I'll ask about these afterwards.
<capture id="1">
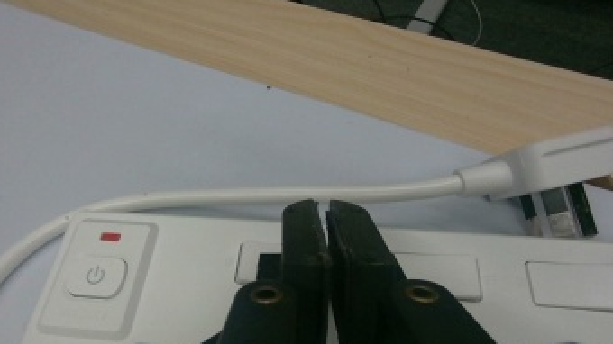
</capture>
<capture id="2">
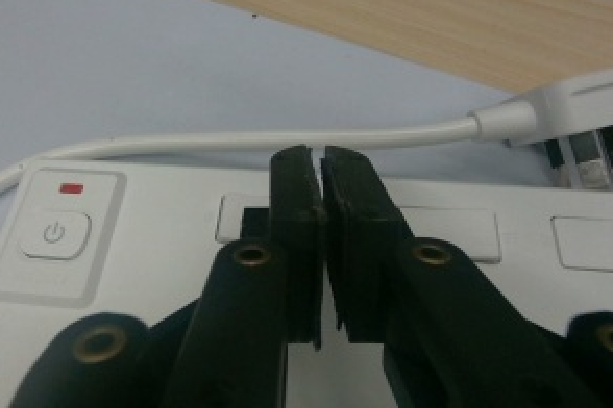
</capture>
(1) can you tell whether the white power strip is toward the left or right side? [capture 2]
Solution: left
